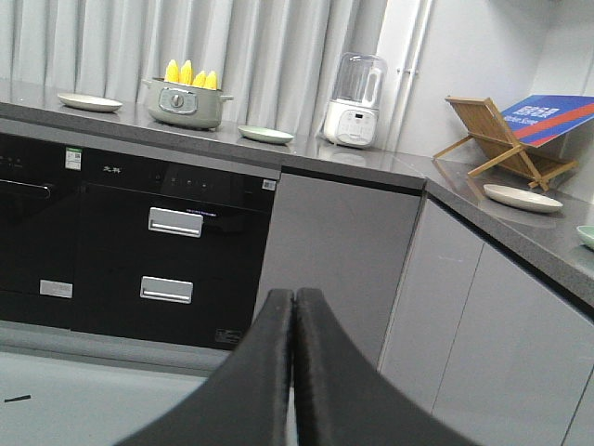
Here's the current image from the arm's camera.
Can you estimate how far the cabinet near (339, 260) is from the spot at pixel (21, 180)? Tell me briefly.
Straight line: 101 centimeters.
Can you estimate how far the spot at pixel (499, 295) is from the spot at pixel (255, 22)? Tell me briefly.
Straight line: 143 centimeters.
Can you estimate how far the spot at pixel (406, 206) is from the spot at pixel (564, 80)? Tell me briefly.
Straight line: 90 centimeters.
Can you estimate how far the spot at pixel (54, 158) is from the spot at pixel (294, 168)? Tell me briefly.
Straight line: 72 centimeters.
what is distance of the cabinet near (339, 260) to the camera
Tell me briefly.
Close to 152 centimeters.
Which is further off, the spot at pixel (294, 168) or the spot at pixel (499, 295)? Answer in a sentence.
It would be the spot at pixel (294, 168).
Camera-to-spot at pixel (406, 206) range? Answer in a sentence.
Its depth is about 147 centimeters.
